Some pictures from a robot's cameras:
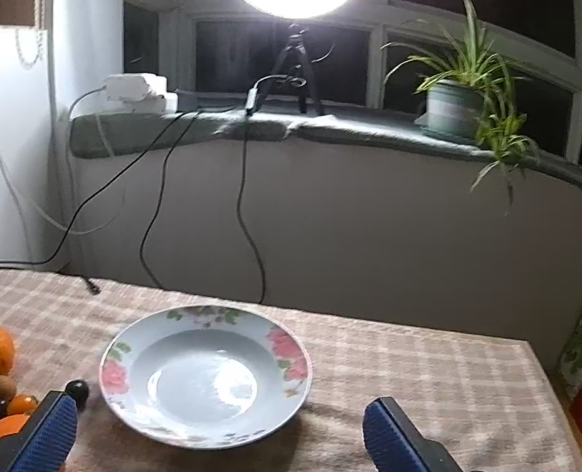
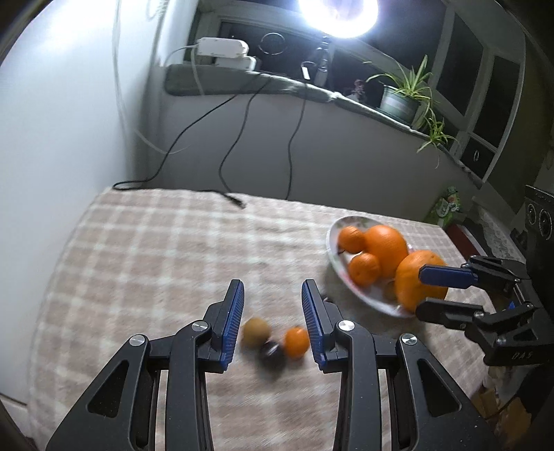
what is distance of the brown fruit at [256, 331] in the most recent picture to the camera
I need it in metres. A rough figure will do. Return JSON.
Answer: {"value_m": 0.17}
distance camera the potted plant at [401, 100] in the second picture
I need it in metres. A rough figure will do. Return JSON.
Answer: {"value_m": 0.53}
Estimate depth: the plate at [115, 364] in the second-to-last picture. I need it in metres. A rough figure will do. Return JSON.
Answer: {"value_m": 0.29}
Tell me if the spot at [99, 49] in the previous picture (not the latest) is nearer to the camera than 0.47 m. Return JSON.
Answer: {"value": false}
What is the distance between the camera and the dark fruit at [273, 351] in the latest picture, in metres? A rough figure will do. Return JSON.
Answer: {"value_m": 0.16}
